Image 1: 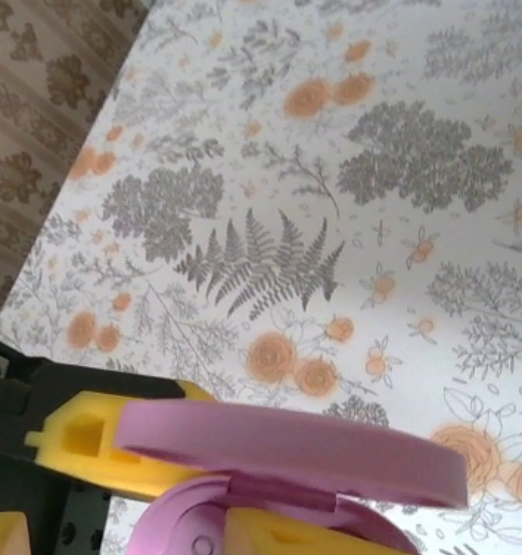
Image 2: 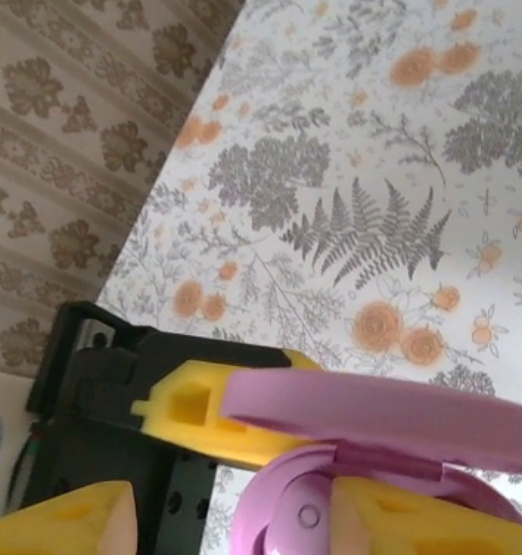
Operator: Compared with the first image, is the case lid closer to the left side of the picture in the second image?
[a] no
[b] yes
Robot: [a] no
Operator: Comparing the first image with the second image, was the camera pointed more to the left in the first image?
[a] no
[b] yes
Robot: [a] no
